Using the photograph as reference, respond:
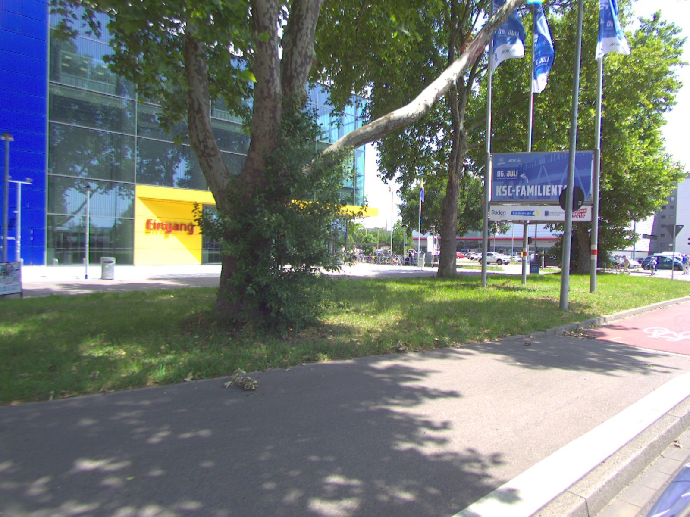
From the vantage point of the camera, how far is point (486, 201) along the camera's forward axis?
13.7 m

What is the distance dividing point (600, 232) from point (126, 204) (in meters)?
31.0

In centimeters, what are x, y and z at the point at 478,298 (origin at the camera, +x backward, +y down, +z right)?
(-1042, 94, 329)

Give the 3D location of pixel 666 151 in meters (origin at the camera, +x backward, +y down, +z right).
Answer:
(-25.51, -6.27, 19.55)

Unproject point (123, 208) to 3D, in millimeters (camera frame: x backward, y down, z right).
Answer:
(-27646, -3050, -14141)

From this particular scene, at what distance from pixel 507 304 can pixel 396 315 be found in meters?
3.18

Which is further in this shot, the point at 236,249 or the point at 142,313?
the point at 142,313

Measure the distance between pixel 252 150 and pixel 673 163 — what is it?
97.1 ft

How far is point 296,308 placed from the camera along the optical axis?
5.73 m

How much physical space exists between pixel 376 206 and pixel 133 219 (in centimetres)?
1970

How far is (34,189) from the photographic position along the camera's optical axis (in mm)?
24750

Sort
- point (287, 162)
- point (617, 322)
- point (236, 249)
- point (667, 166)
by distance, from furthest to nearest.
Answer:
point (667, 166)
point (617, 322)
point (287, 162)
point (236, 249)

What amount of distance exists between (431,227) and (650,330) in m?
44.6

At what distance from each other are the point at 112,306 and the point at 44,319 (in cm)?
157

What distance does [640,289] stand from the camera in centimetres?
1441

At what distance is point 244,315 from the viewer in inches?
228

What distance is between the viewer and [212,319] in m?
6.27

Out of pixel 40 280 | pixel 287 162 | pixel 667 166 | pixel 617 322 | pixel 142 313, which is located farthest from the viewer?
pixel 667 166

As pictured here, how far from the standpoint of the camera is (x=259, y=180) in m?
6.48

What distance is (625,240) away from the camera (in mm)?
26067

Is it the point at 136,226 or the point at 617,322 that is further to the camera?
the point at 136,226

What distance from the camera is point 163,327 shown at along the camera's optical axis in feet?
20.3

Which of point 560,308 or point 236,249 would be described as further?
point 560,308
